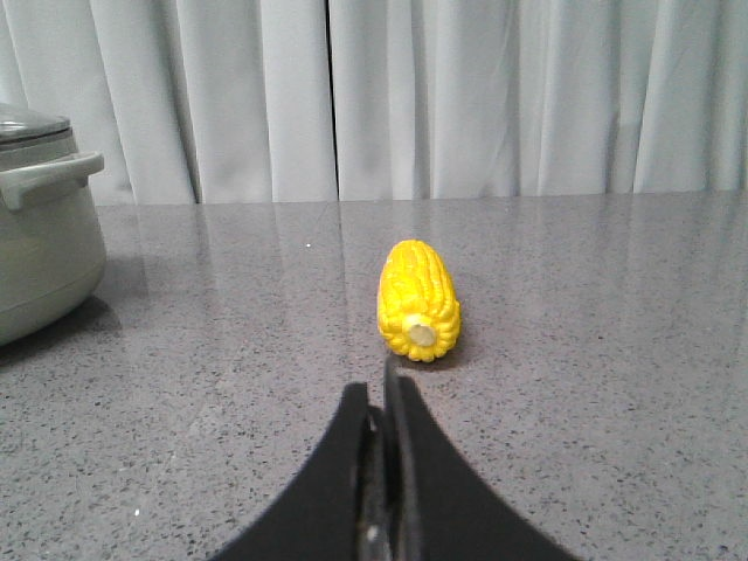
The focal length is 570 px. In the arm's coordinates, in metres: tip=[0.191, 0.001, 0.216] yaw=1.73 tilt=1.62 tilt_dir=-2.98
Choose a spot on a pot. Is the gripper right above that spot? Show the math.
Pot: at (53, 254)
Where the gripper would land: below the image
Offset right in the image ≈ -0.223 m
Offset up in the image ≈ 0.273 m
Image right, in the arm's axes = (cos(yaw), sin(yaw)) = (cos(1.73), sin(1.73)) = (-0.159, 0.987)
Image up, in the arm's axes = (-sin(yaw), cos(yaw)) = (-0.987, -0.159)
Move = offset right * image right + offset up * image up = -0.223 * (-0.159, 0.987) + 0.273 * (-0.987, -0.159) = (-0.234, -0.264) m
Target = tip + move = (0.191, 0.001) + (-0.234, -0.264) = (-0.043, -0.263) m
Distance to move = sqrt((-0.234)^2 + (-0.264)^2) = 0.353 m
Lined up (within 0.02 m)? 0.353 >= 0.02, so no
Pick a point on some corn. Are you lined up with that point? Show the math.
Corn: at (416, 303)
Where the gripper would land: below the image
Offset right in the image ≈ 0.018 m
Offset up in the image ≈ 0.214 m
Image right, in the arm's axes = (cos(yaw), sin(yaw)) = (cos(1.73), sin(1.73)) = (-0.159, 0.987)
Image up, in the arm's axes = (-sin(yaw), cos(yaw)) = (-0.987, -0.159)
Move = offset right * image right + offset up * image up = 0.018 * (-0.159, 0.987) + 0.214 * (-0.987, -0.159) = (-0.214, -0.016) m
Target = tip + move = (0.191, 0.001) + (-0.214, -0.016) = (-0.023, -0.015) m
Distance to move = sqrt((-0.214)^2 + (-0.016)^2) = 0.215 m
Lined up (within 0.02 m)? 0.215 >= 0.02, so no
